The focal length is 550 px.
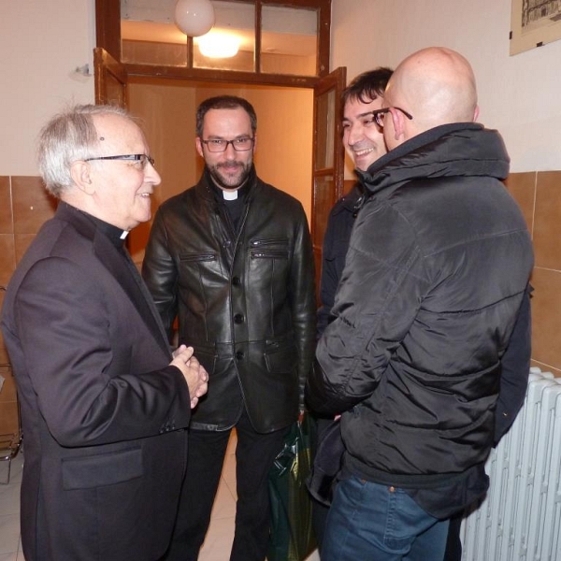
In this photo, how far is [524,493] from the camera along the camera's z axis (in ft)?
5.57

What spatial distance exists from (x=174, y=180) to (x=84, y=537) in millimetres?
6006

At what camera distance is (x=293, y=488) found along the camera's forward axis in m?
1.90

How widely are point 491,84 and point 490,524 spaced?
1.53 meters

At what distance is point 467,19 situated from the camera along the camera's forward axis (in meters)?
2.08

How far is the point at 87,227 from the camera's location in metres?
1.18

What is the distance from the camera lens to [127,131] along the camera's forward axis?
49.1 inches

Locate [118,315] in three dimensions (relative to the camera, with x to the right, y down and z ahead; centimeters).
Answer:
(-34, 7, 116)

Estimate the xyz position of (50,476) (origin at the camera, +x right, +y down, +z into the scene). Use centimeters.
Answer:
(-48, 41, 115)

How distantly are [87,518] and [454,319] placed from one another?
2.86 ft

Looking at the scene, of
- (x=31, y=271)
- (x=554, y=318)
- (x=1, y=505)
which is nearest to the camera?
(x=31, y=271)

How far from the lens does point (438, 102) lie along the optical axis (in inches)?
45.5

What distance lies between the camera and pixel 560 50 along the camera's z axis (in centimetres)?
162

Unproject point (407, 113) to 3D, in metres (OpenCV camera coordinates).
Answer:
(0.28, -0.36, 1.19)

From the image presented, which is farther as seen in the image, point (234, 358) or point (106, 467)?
point (234, 358)

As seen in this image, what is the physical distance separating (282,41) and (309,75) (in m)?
0.27

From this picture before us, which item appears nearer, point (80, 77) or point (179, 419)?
point (179, 419)

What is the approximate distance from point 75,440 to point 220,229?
0.97m

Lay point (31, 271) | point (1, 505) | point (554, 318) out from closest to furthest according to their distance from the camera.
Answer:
point (31, 271) < point (554, 318) < point (1, 505)

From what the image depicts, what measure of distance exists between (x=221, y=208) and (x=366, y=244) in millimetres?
937

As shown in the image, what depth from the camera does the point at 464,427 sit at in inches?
45.9

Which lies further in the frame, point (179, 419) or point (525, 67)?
point (525, 67)

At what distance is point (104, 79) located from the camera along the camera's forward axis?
9.13 ft
